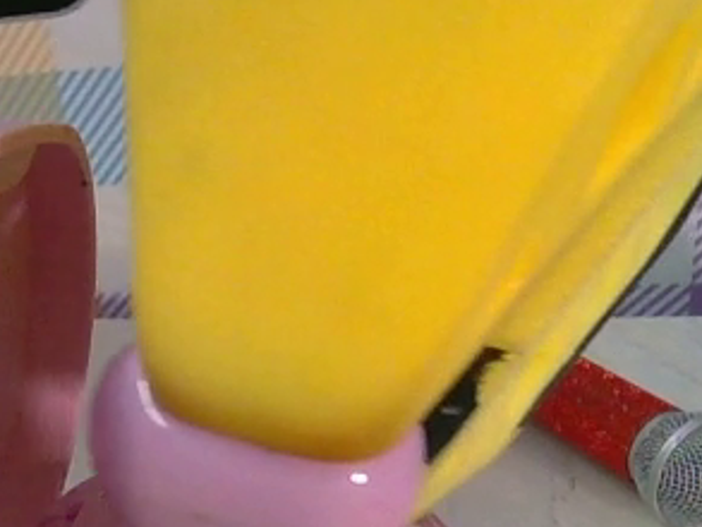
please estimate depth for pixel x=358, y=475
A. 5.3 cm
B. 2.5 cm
A. 5.3 cm
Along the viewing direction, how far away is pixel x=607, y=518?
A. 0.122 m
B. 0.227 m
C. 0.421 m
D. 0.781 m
C. 0.421 m
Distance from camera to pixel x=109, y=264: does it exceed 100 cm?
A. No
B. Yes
A. No
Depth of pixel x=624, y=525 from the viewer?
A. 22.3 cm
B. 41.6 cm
B. 41.6 cm
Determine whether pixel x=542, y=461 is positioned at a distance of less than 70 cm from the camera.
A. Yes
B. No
A. Yes
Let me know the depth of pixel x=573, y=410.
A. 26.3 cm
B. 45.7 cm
B. 45.7 cm
